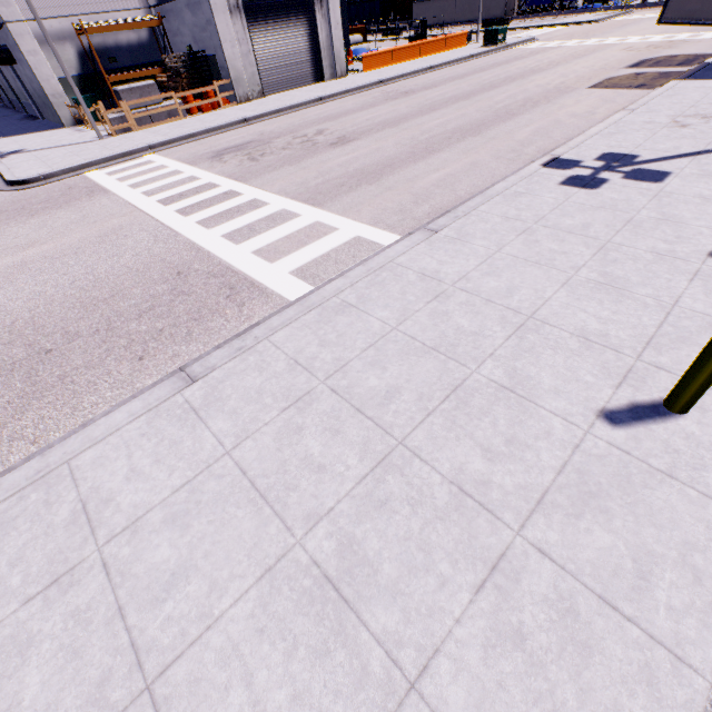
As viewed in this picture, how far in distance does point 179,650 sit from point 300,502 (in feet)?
4.26

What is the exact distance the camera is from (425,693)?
227cm

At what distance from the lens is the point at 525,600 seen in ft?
8.39

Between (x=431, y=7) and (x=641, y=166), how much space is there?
2434 inches

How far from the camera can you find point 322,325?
5113 millimetres

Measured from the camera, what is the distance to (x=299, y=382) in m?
4.36

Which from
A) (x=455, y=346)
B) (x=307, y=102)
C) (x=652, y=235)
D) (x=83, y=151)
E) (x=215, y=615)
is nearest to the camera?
(x=215, y=615)

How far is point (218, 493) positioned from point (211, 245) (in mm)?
6382

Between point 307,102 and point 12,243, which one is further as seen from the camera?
point 307,102

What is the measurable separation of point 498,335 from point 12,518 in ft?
18.4

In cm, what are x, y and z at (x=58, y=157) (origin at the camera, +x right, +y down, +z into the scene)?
(-1341, -895, 1605)

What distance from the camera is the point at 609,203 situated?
6863mm

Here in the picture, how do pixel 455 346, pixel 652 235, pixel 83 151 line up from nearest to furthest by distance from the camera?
pixel 455 346 < pixel 652 235 < pixel 83 151

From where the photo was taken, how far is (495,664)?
233 cm

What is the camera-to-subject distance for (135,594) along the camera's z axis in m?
2.86

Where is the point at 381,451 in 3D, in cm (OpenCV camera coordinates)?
(25, 95, 355)

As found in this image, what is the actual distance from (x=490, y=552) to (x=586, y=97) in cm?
1847

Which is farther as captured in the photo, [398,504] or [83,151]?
[83,151]

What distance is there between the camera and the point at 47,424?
15.4ft

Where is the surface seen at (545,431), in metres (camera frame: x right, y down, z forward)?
(1.87, 0.74, 3.51)

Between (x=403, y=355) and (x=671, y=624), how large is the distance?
316 centimetres

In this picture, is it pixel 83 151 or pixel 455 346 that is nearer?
pixel 455 346

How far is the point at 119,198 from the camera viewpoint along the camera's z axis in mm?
11461
